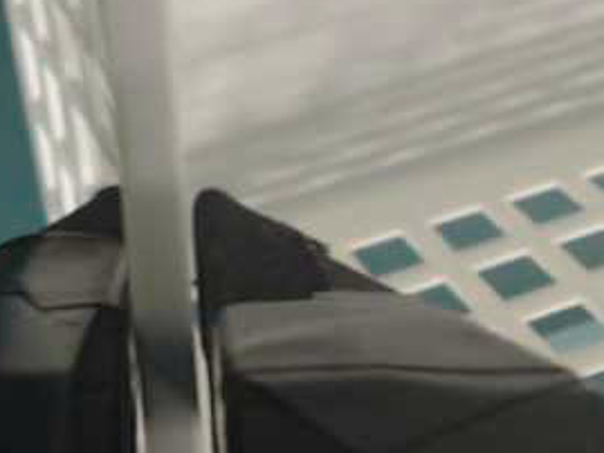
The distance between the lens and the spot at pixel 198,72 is 24 cm.
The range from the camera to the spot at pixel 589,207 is 25 cm.
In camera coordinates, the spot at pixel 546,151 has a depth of 26 cm.
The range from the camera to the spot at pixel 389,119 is 26 cm.
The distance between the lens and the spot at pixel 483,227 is 25 cm.
